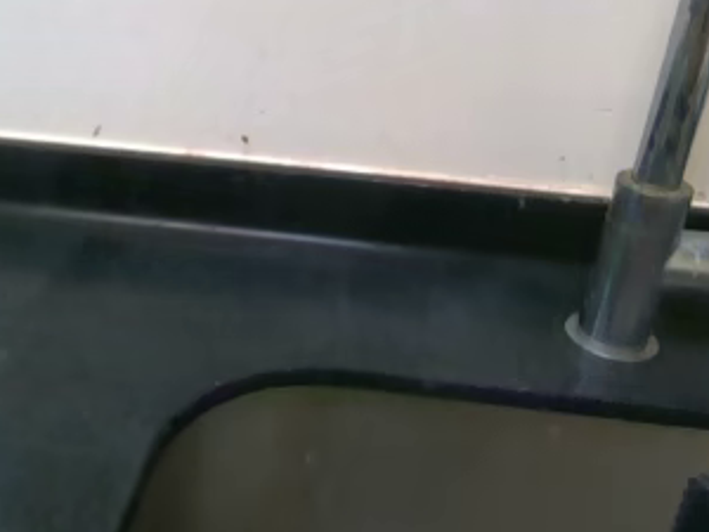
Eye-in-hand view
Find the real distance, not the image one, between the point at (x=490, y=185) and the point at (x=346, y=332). 15.4 cm.
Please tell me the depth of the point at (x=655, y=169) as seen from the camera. 38.5 cm.
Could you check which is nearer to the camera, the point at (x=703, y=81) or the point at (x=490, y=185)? The point at (x=703, y=81).
